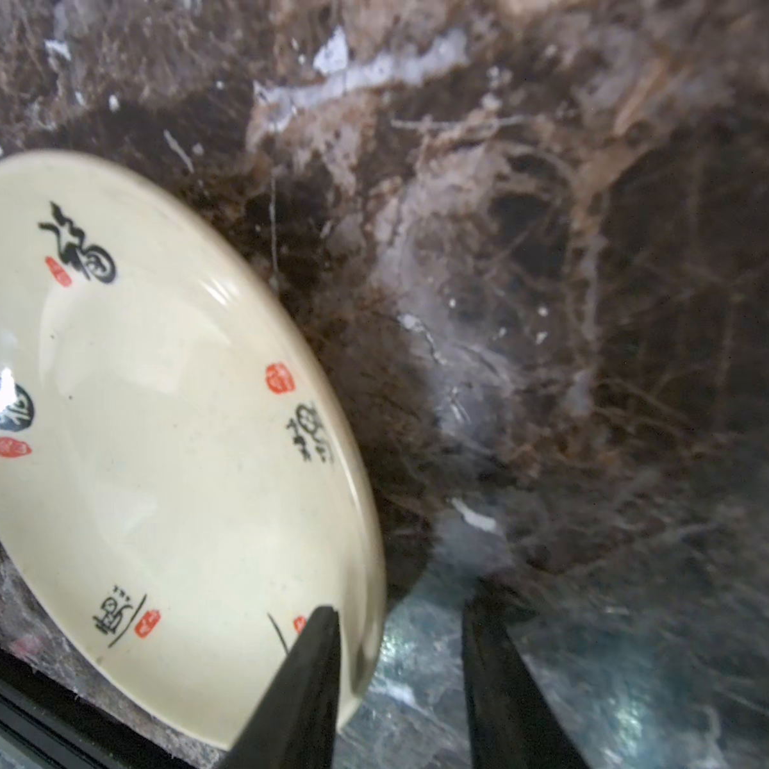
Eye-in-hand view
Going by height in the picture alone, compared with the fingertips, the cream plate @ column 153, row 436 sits higher.
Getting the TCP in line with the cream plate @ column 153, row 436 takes 0.07 m left and 0.02 m up.
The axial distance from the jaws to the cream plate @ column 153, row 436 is 0.04 m.
